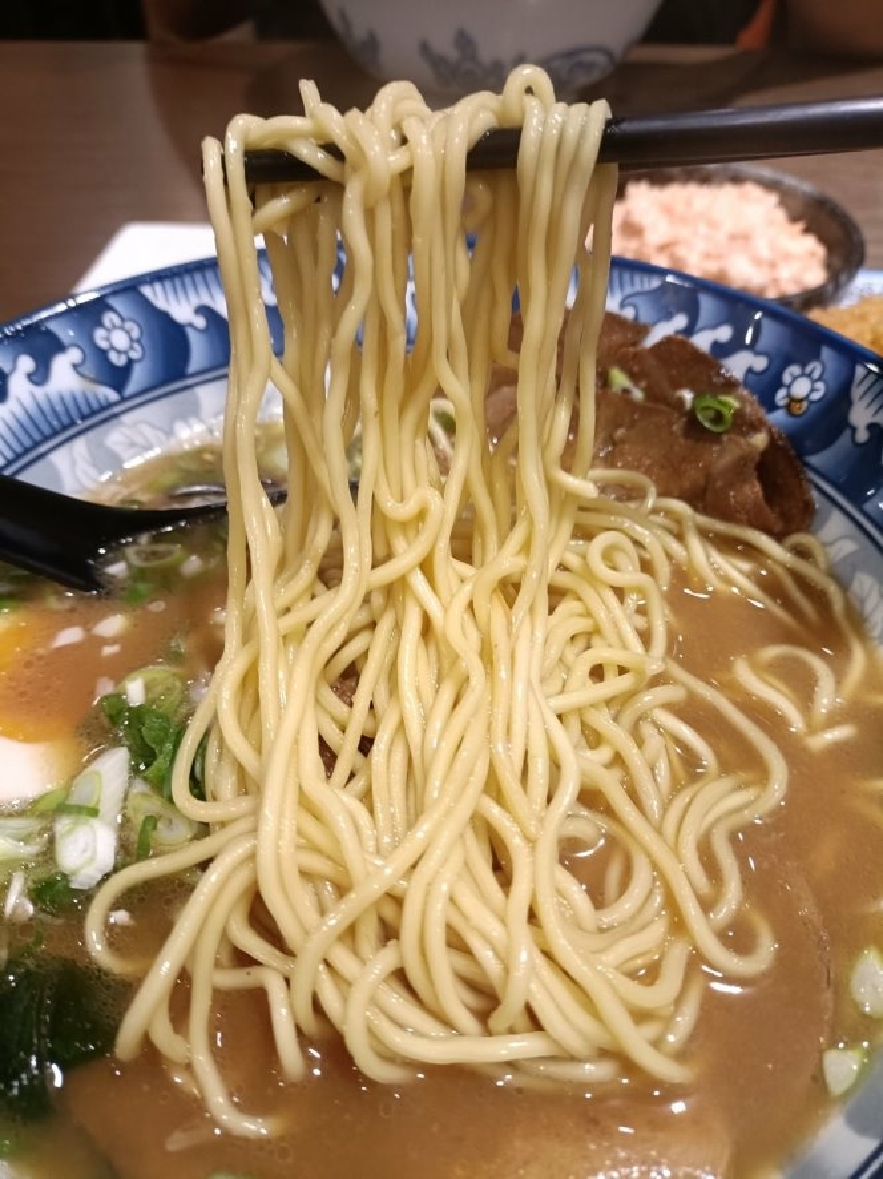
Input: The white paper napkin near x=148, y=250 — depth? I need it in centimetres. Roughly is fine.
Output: 38 centimetres
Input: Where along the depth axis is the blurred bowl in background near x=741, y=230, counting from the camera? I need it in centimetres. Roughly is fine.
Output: 37 centimetres
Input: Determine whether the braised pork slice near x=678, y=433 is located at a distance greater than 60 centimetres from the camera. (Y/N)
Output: N
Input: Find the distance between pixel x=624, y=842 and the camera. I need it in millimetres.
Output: 240 millimetres
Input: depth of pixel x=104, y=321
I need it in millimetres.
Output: 303 millimetres
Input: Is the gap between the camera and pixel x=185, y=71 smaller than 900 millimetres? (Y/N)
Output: Y
